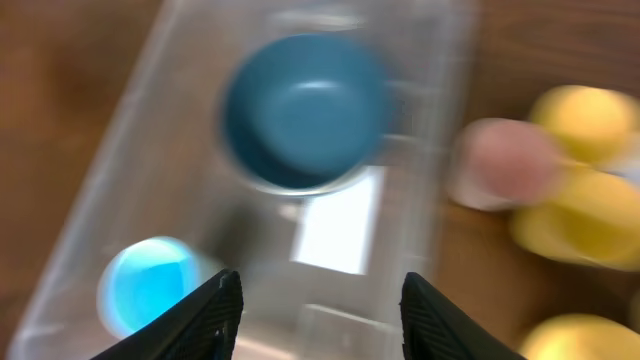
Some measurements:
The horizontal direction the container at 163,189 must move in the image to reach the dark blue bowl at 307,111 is right.
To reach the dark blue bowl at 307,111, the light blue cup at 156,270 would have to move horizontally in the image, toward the right.
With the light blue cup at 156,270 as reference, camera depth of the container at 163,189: farther.
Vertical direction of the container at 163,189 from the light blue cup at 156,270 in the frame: up
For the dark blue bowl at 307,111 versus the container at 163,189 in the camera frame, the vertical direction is up.
